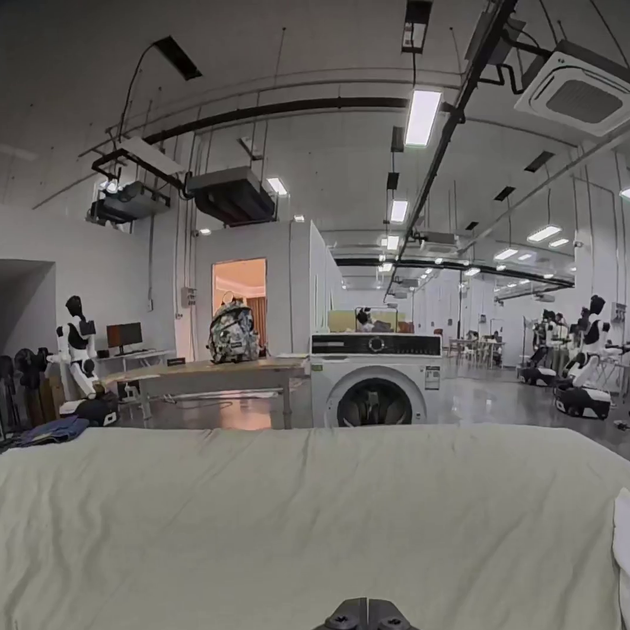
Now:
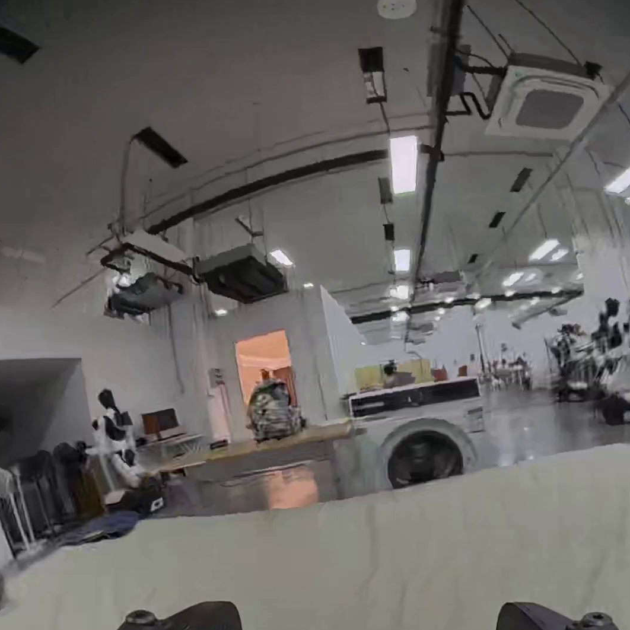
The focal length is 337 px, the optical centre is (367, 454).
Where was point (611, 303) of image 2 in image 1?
[597, 301]
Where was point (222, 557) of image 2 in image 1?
[157, 467]
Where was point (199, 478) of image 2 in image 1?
[155, 396]
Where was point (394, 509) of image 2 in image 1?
[329, 444]
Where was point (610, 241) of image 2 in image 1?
[612, 243]
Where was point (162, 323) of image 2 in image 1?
[143, 234]
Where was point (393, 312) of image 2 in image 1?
[379, 261]
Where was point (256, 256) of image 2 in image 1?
[251, 180]
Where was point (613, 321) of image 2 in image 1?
[594, 318]
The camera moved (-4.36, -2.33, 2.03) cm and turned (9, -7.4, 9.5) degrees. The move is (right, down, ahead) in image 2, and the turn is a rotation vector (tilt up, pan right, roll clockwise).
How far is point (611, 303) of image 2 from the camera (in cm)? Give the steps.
In image 1: (597, 301)
Lens distortion: too large to triangulate
Estimated depth ≈ 315.5 cm
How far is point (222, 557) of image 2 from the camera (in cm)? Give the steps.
In image 1: (157, 467)
Lens distortion: too large to triangulate
Estimated depth ≈ 69.9 cm
